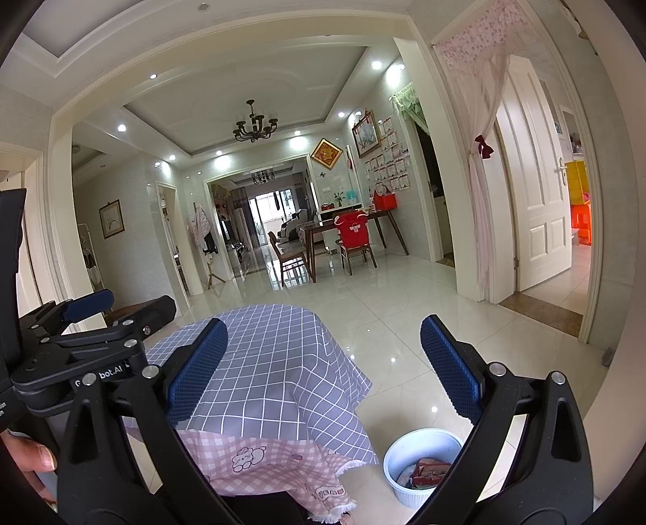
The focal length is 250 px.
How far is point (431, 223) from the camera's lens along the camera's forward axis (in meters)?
2.717

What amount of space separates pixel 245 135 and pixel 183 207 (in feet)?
6.384

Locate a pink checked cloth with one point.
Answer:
[259, 460]

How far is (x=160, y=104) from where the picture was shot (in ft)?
6.488

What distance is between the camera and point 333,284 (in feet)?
9.684

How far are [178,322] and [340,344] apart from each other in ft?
7.541

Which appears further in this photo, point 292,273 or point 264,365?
point 292,273

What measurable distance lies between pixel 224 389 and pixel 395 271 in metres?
2.701

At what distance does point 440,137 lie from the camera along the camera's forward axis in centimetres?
153.2

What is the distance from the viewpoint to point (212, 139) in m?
3.568

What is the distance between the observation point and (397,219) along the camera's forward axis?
3.385 metres

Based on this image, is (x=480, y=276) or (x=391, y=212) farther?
(x=391, y=212)

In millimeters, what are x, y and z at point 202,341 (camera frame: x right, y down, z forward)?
(-51, 39, 89)

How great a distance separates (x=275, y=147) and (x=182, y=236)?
2361 mm

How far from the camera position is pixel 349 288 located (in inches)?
105.54

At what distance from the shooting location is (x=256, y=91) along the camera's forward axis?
2552mm

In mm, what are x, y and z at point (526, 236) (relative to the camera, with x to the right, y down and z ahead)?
(1477, -91, 1385)
